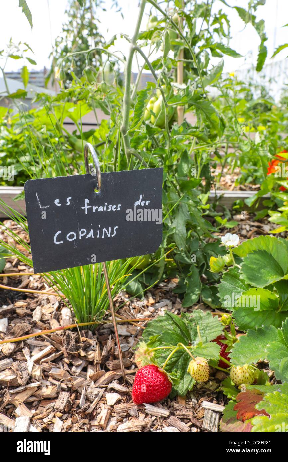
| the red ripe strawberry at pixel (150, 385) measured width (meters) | 0.03 |
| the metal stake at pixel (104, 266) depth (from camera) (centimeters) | 45 |
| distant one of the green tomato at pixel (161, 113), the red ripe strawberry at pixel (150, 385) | green tomato |
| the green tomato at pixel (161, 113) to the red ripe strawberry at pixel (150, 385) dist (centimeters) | 32 |
